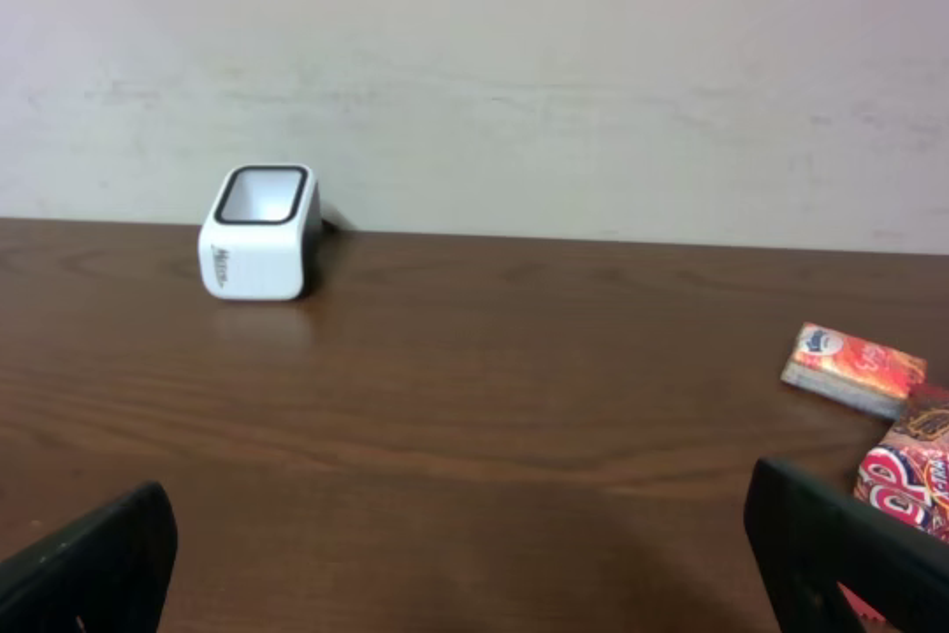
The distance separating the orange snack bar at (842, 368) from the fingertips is 37.5cm.
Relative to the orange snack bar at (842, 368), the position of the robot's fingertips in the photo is lower.
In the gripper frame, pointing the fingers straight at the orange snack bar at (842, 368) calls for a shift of 25.6cm to the right and 11.3cm down.
